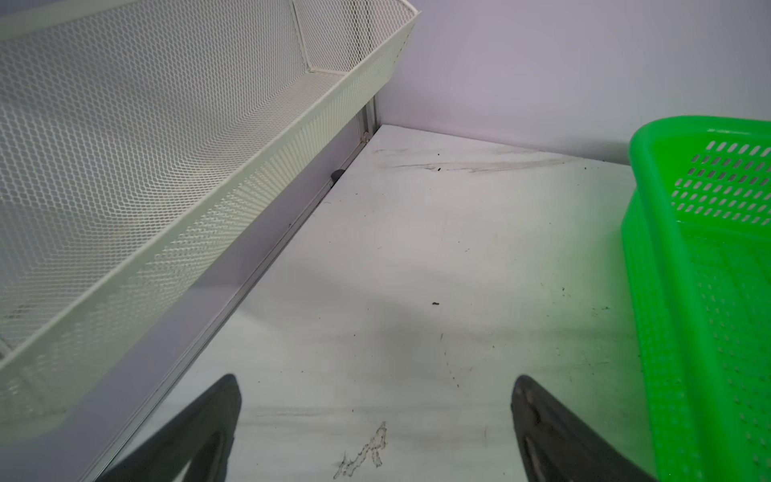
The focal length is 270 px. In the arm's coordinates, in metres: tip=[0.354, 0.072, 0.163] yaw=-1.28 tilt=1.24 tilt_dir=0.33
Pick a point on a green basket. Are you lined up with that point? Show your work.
Green basket: at (697, 221)
Where the gripper would land if it went straight down: (396, 459)
Offset right in the image ≈ 0.317 m
Offset up in the image ≈ 0.171 m
Image right, in the arm's axes = (cos(yaw), sin(yaw)) = (cos(-1.28), sin(-1.28)) = (0.287, -0.958)
Image up, in the arm's axes = (-sin(yaw), cos(yaw)) = (0.958, 0.287)
Move = offset right * image right + offset up * image up = 0.317 * (0.287, -0.958) + 0.171 * (0.958, 0.287) = (0.255, -0.255) m
New position = tip + move = (0.354, 0.072) + (0.255, -0.255) = (0.609, -0.183) m
Distance to move = sqrt(0.255^2 + (-0.255)^2) = 0.361 m
Lined up (within 0.02 m)? 0.361 >= 0.02, so no
